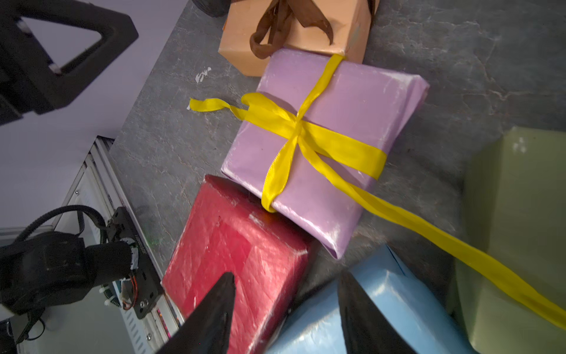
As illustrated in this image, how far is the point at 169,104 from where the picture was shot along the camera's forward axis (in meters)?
0.39

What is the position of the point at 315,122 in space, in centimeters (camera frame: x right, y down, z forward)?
(2.6, -3.8, 16.6)

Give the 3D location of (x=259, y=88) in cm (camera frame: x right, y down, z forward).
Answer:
(-2.5, -7.8, 19.8)

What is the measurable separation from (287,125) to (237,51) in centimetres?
13.1

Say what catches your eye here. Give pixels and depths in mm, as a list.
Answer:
- olive green box (514, 214): 122 mm
- yellow ribbon (298, 125): 166 mm

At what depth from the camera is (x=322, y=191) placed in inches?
6.07

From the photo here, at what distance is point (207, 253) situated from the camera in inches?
8.06

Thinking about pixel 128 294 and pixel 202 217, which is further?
pixel 128 294

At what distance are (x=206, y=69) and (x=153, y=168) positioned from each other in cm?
20.3

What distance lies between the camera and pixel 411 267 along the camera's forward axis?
0.628 feet

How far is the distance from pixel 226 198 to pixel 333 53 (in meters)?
0.16

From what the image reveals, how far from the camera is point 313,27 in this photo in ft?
0.62

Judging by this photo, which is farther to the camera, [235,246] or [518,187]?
[235,246]

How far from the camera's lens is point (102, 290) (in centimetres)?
38.0

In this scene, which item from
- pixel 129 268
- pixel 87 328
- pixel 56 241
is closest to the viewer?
pixel 56 241

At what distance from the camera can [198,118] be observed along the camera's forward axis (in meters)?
0.35

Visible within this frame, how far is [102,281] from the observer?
0.33 meters

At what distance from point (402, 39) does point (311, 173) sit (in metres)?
0.18
